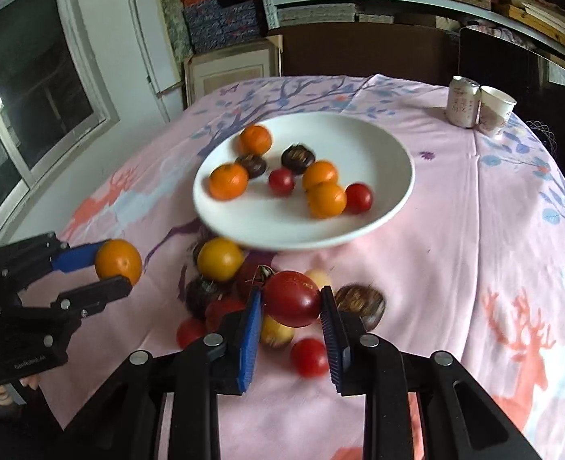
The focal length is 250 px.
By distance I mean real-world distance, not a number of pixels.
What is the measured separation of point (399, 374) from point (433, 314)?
5.54 inches

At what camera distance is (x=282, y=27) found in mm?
964

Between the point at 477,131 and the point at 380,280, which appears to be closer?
the point at 380,280

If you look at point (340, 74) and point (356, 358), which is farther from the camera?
point (340, 74)

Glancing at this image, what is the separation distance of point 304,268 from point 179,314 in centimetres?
12.5

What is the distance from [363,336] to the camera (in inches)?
3.10

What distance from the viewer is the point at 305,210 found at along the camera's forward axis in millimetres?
263

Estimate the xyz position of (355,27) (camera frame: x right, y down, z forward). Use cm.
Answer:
(32.8, -93.8, 83.6)

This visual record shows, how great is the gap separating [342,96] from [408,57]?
752 mm

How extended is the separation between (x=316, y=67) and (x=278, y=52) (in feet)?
0.689

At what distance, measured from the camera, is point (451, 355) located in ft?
0.202

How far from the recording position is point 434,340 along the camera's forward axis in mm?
152

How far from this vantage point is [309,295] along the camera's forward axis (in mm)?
112

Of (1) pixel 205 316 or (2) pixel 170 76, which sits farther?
(2) pixel 170 76

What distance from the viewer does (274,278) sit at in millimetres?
119

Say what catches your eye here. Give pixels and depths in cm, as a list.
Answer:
- red tomato (293, 299): 10.9 cm
- plate (396, 196): 22.3 cm

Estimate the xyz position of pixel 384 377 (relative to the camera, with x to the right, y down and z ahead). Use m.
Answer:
(0.029, 0.043, 0.059)

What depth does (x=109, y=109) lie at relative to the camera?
3.328 ft
